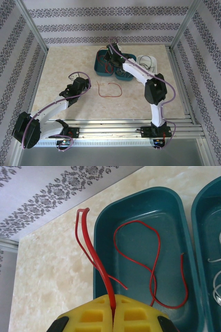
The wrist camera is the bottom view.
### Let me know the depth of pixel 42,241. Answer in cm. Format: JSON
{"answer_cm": 49.8}

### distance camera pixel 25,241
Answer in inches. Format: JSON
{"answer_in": 22.4}

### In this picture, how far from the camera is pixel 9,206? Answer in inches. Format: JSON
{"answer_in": 16.1}

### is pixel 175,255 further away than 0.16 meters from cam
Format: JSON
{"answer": true}

